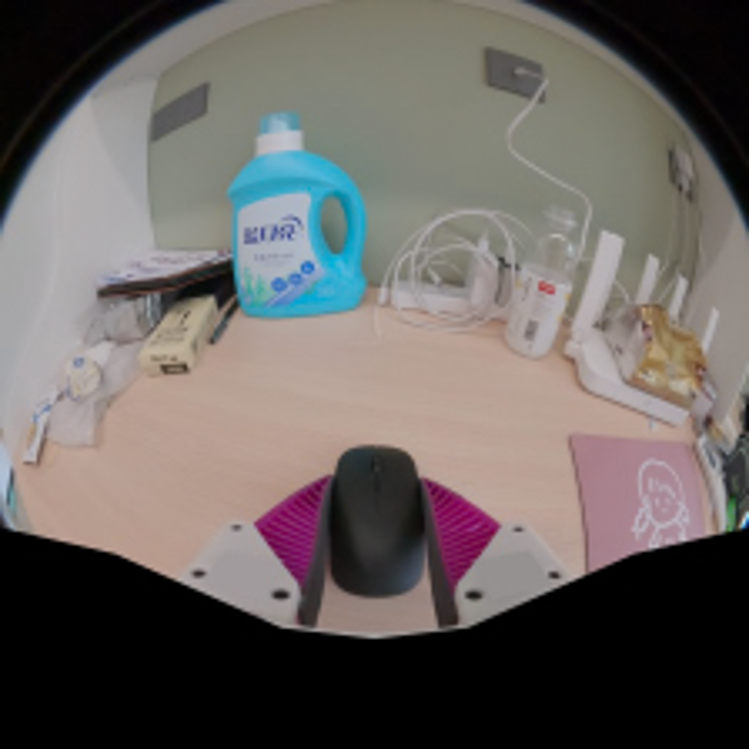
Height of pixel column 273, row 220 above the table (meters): 0.134
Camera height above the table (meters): 0.192
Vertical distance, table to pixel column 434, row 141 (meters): 0.243
